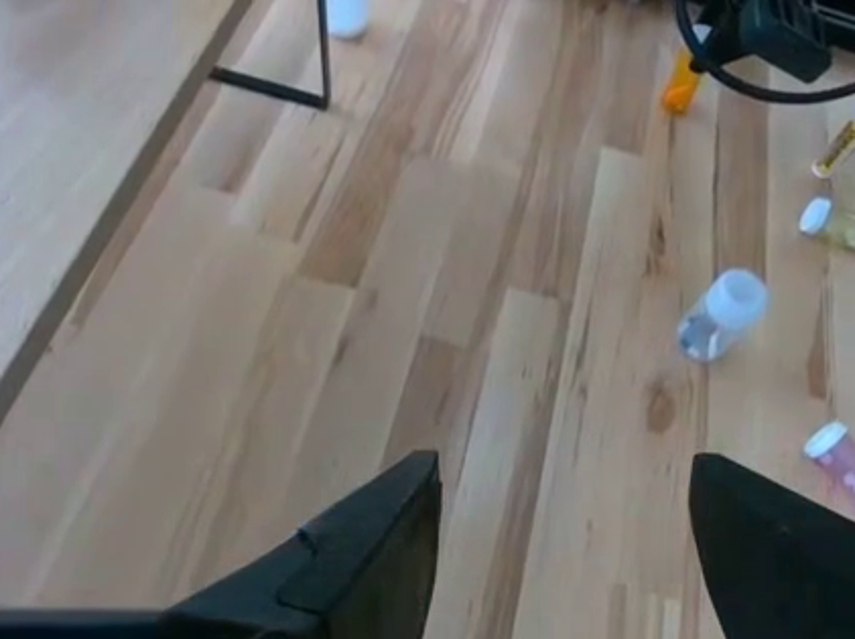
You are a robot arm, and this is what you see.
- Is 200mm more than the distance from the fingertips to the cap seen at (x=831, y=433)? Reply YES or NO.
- NO
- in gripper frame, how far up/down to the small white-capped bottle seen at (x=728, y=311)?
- It's 4.2cm down.
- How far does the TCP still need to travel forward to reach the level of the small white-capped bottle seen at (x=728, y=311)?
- 27.3cm in the pointing direction.
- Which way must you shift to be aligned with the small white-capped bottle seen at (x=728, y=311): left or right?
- Right.
